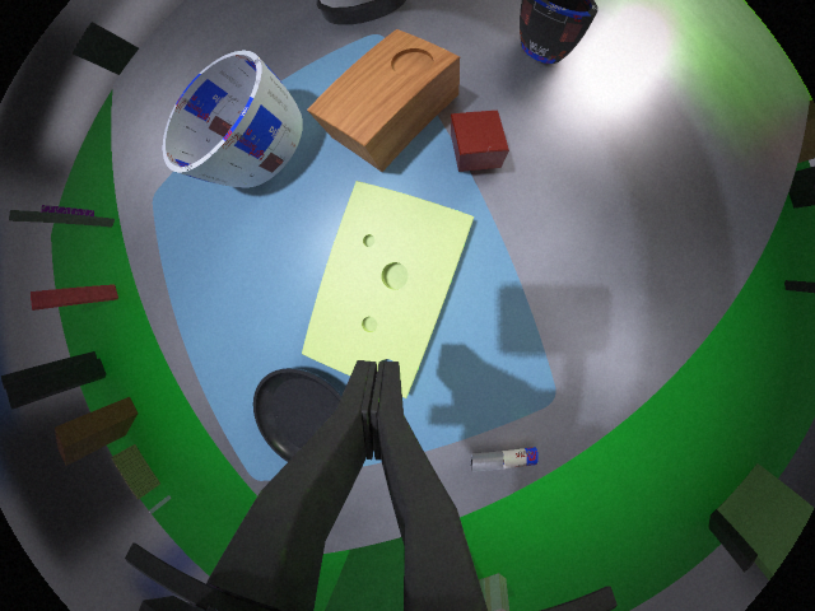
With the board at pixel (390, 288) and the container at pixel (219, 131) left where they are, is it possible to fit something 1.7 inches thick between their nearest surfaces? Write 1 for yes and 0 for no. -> 1
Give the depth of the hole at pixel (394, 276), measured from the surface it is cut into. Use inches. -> 0.3
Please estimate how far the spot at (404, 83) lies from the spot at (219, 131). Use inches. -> 6.9
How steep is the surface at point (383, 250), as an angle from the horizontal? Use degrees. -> 0
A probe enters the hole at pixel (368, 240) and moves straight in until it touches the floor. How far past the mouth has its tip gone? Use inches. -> 0.2
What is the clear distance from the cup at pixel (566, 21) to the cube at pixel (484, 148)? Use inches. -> 3.4
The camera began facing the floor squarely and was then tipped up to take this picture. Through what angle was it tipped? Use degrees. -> 10
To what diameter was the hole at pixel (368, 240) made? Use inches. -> 0.3
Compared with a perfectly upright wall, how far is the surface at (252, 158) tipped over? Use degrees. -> 3
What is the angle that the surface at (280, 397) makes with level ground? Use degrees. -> 1
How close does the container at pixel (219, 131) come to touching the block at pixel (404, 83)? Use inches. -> 0.9
